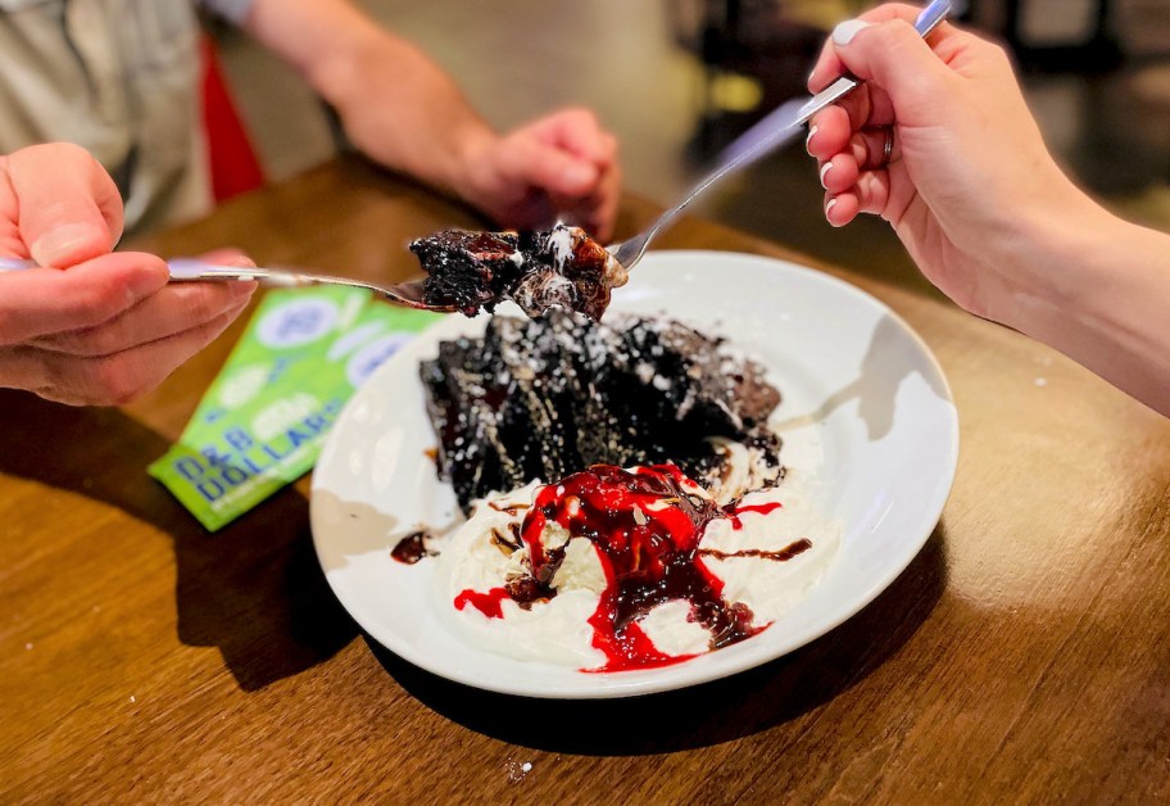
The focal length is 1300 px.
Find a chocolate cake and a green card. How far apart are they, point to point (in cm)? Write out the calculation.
Chocolate cake: pixel (590, 401), depth ≈ 54.1 cm
Green card: pixel (281, 397), depth ≈ 60.1 cm
Offset in the image plane ≈ 14.2 cm
Depth offset = 60.1 − 54.1 = 6.0 cm
Distance = √(offset in the image plane² + depth offset²) = √(14.2² + 6.0²) = 15.4 cm
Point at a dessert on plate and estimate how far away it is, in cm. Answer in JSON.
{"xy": [613, 493], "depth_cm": 47.2}
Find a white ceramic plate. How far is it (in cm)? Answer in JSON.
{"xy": [820, 411], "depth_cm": 53.1}
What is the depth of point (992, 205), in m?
0.46
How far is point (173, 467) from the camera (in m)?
0.56
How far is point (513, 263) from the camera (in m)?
0.50
